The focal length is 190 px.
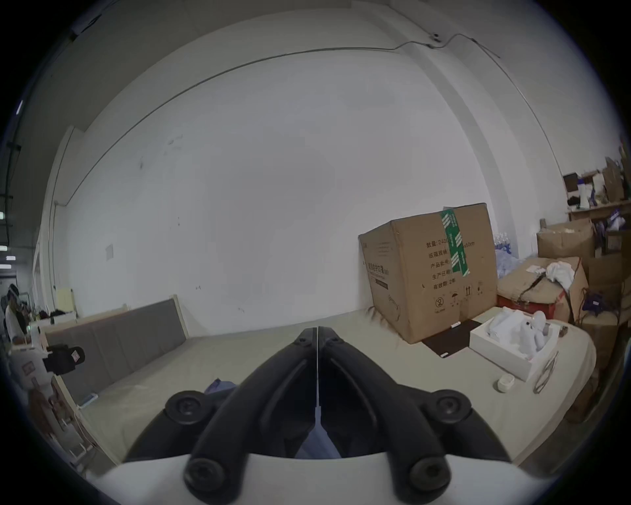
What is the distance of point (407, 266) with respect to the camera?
634mm

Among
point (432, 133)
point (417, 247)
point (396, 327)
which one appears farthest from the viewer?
point (432, 133)

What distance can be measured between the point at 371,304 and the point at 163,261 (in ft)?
5.71

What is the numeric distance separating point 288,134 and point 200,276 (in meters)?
1.30

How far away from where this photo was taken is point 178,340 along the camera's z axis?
109.7 centimetres

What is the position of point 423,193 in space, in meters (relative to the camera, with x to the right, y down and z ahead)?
(0.836, -0.454, 1.239)

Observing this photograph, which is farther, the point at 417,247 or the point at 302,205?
the point at 302,205

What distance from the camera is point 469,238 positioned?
0.62m

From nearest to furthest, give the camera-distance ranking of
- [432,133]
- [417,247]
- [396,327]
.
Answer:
1. [417,247]
2. [396,327]
3. [432,133]

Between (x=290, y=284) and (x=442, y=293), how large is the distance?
92.6cm

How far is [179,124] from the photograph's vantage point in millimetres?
1298

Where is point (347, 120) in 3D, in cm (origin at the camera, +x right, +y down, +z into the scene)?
(26.1, -107.7, 125.7)

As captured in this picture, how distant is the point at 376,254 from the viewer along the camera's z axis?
3.074ft

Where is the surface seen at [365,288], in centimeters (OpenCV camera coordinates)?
(34.5, 24.7, 124.7)

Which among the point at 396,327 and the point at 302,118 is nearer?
the point at 396,327

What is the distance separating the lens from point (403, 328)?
2.274 ft

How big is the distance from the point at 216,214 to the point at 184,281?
60.1 cm

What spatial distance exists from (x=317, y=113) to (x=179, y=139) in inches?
53.51

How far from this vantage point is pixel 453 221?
2.049ft

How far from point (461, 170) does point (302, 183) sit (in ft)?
4.66

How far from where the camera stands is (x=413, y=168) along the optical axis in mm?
1243

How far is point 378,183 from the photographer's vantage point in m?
1.25
